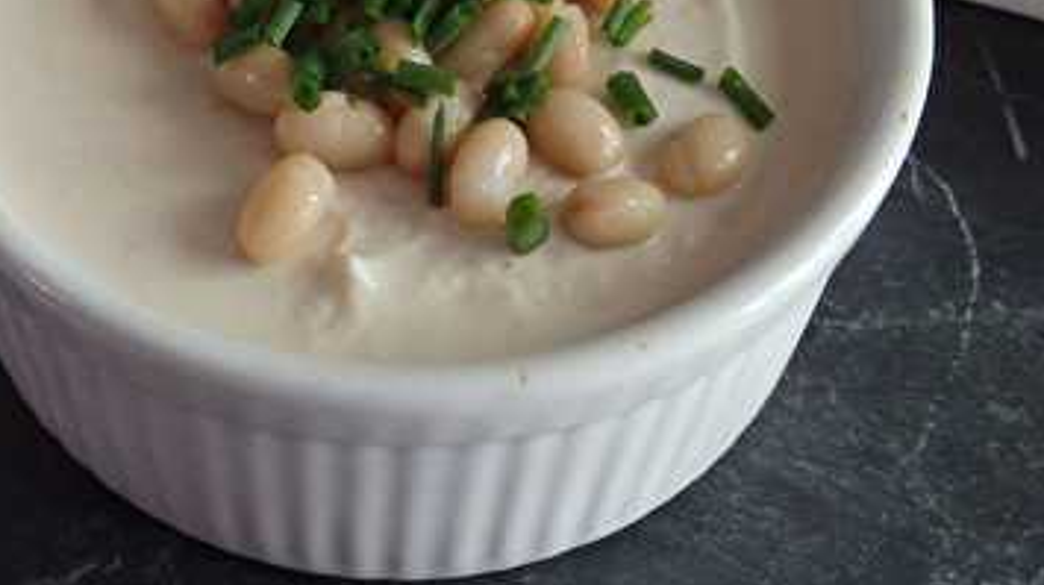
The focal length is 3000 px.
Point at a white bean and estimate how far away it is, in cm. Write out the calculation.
Location: (336, 133)
Opposite edges: (274, 124), (392, 139)
Size in the image = √((392 - 274)² + (139 - 124)²) = 119 px
Real size ≈ 1.1 cm
Depth = focal length × real size / size in the image = 3000 × 1.1 / 119 = 27.7 cm
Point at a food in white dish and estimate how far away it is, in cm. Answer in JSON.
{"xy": [363, 139], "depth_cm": 26.7}
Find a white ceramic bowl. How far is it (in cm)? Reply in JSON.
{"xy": [386, 418], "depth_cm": 25.0}
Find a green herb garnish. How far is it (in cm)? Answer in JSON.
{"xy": [436, 160], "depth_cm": 26.6}
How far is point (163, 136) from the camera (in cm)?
27.3
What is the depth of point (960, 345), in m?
0.308
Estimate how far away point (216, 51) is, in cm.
27.3
